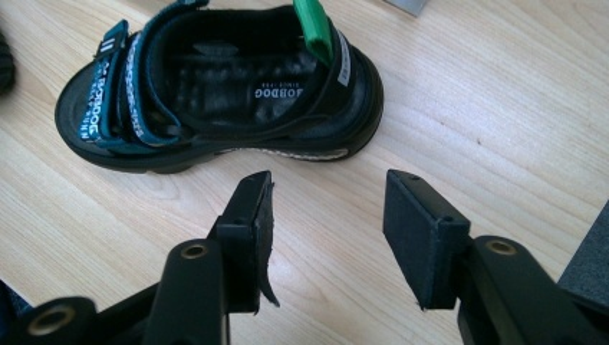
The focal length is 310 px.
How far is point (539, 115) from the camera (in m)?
0.19
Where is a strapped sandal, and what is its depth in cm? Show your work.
Pixel: (227, 81)
Edge pixels: (60, 95), (375, 71)
Apparent size = sqrt((375 - 60)**2 + (95 - 71)**2) = 316 px
Physical size ~ 18.1 cm
Depth = focal length * physical size / apparent size = 310 * 18.1 / 316 = 17.8 cm
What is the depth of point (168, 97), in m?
0.13
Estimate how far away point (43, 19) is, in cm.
23.5
